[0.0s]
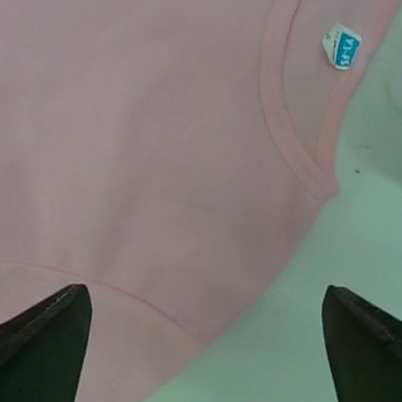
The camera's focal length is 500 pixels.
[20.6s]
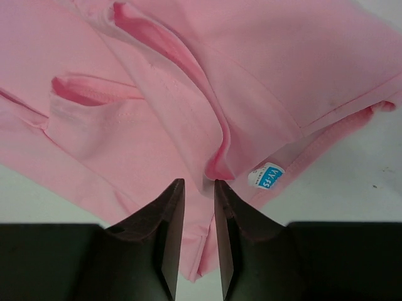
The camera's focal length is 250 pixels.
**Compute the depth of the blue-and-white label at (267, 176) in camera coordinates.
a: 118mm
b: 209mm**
b

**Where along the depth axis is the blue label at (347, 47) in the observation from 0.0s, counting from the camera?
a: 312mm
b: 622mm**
a

